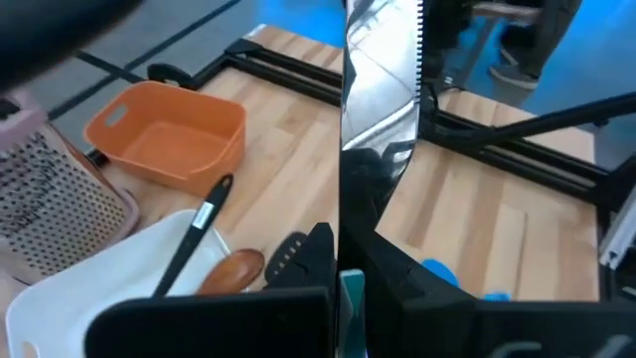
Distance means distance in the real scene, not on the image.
**how far between the spot at pixel (414,47) and the spot at pixel (547,285)**
18.3 in

**what is distance of the spot at pixel (583,52) to the camera**
93.7 in

**Guess how far the spot at pixel (557,237) is from the lens.**
18.6 in

**how far apart the spot at pixel (557,237) and the spot at pixel (518,188)**
3.7 in

**Is the spot at pixel (541,215) nearer to the camera than the spot at pixel (414,47), or the other way round?**
The spot at pixel (414,47)

